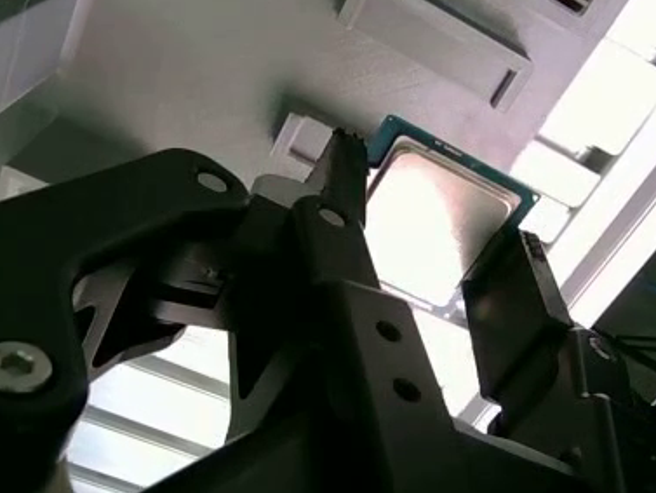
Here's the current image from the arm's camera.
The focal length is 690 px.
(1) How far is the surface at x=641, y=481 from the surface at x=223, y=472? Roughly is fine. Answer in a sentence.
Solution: The segment joining the surface at x=641, y=481 and the surface at x=223, y=472 has a length of 0.05 m.
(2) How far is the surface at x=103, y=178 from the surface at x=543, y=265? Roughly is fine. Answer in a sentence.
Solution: The segment joining the surface at x=103, y=178 and the surface at x=543, y=265 has a length of 0.09 m.
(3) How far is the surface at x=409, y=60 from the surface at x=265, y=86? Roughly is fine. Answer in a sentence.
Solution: The segment joining the surface at x=409, y=60 and the surface at x=265, y=86 has a length of 0.05 m.
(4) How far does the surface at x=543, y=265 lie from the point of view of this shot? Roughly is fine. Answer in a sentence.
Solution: In camera coordinates, the surface at x=543, y=265 has a depth of 0.14 m.
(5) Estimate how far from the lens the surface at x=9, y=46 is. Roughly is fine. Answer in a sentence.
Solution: Looking through the camera, the surface at x=9, y=46 is about 0.18 m away.
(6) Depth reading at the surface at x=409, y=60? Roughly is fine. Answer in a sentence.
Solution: In this image, the depth of the surface at x=409, y=60 is roughly 0.21 m.
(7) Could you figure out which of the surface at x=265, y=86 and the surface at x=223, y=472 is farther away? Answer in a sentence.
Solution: Comparing the surface at x=223, y=472 and the surface at x=265, y=86, the more distant object is the surface at x=265, y=86.
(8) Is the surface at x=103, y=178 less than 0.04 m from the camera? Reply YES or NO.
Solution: NO
